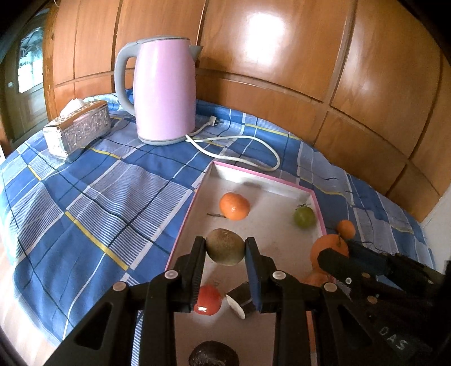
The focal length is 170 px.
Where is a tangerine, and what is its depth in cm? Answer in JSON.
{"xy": [234, 205], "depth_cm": 21.8}
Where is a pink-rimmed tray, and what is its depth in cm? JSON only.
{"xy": [277, 206], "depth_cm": 27.4}
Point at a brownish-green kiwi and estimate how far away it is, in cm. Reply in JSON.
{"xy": [224, 246], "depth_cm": 11.0}
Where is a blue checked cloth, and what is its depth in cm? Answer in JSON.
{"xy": [98, 197], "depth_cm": 22.6}
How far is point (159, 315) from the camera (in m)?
0.05
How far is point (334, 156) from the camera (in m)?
0.45
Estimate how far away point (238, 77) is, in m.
0.40
